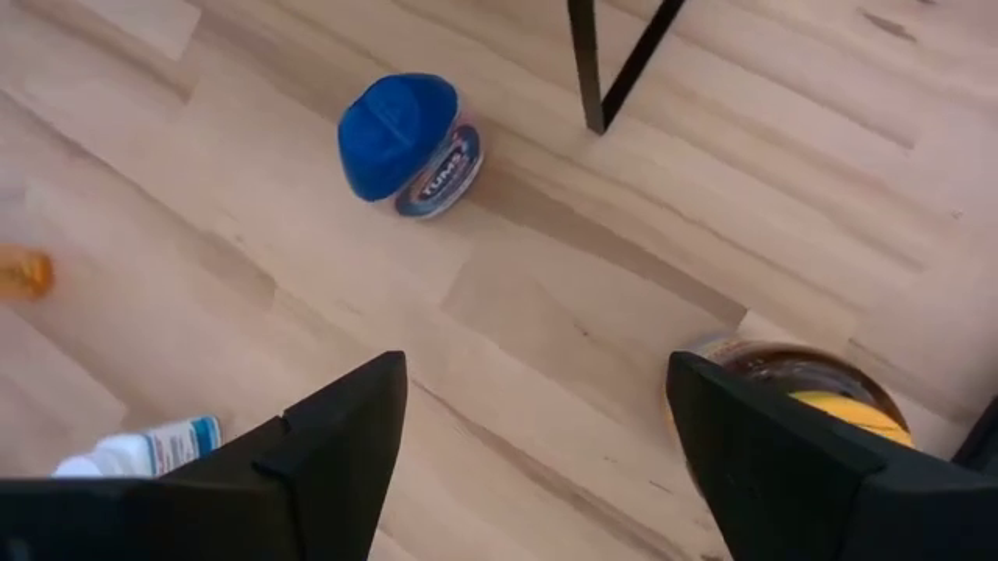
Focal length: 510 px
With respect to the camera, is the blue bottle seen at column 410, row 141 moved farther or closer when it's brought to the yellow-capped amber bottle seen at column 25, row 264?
farther

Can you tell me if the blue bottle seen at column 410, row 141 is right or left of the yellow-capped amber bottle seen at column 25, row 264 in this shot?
right

